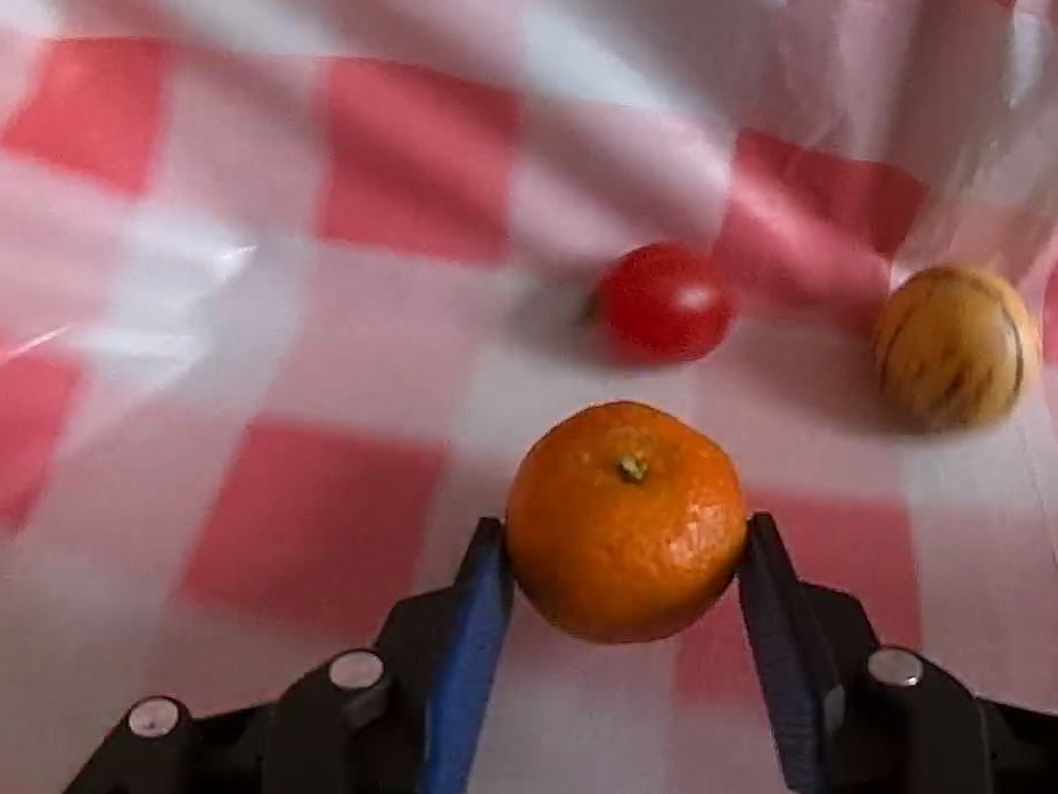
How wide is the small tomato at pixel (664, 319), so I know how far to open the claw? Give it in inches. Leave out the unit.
1.3
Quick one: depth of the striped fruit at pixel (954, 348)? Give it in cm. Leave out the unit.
15.3
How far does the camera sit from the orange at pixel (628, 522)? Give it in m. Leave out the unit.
0.102
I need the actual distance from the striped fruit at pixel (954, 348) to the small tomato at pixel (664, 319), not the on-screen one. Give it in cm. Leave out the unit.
7.0
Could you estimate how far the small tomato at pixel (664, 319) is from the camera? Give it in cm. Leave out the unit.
16.6
